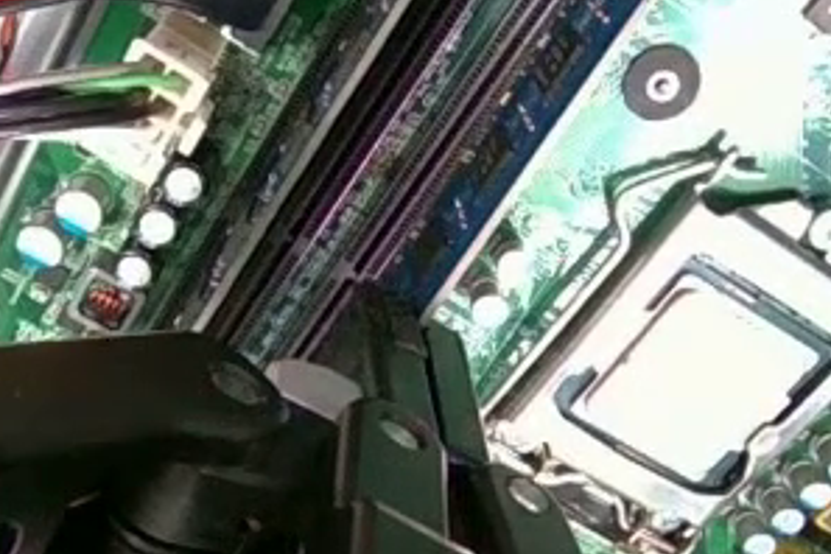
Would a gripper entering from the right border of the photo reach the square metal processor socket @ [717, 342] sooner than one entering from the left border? Yes
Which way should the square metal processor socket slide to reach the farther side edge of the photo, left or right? Left
